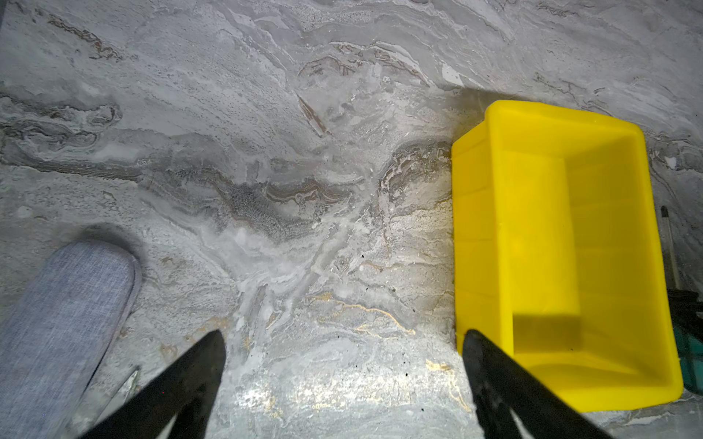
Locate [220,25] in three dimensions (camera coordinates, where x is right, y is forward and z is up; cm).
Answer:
(-13.5, 26.6, 18.3)

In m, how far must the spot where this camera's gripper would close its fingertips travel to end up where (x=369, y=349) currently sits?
0.17

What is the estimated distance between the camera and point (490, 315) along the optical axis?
0.21m

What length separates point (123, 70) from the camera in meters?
0.24

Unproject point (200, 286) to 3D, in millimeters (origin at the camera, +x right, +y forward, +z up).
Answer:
(-134, 226, -68)

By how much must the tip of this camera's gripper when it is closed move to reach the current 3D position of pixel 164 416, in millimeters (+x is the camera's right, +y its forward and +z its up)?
(-47, -29, -1)

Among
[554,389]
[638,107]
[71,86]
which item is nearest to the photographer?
[554,389]

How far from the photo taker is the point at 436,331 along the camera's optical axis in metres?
0.26

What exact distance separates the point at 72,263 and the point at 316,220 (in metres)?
0.19

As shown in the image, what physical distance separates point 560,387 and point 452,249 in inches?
5.19

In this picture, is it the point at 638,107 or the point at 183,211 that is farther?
the point at 638,107

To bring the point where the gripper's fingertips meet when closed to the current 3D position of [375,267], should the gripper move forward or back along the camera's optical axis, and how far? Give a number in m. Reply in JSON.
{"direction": "forward", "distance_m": 0.163}

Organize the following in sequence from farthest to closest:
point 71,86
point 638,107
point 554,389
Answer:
point 638,107
point 71,86
point 554,389

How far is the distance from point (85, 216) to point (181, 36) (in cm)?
18.8

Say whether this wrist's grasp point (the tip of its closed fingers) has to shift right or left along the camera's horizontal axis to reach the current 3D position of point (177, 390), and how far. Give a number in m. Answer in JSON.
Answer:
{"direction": "left", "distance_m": 0.047}

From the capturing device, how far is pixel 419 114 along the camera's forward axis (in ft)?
0.97

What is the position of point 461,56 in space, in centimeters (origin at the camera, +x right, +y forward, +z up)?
(15.0, 31.9, 18.2)

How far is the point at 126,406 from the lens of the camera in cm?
6.0

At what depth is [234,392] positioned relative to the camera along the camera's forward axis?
8.58 inches

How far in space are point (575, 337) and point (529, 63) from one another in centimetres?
33.0

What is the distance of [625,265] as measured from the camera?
0.25 m

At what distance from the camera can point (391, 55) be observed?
30.0 cm

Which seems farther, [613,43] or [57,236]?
[613,43]

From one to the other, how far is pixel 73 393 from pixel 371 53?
1.295 ft

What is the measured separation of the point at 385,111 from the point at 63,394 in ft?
1.16

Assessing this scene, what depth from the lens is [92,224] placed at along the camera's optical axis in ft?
0.71

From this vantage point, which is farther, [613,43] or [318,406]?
[613,43]
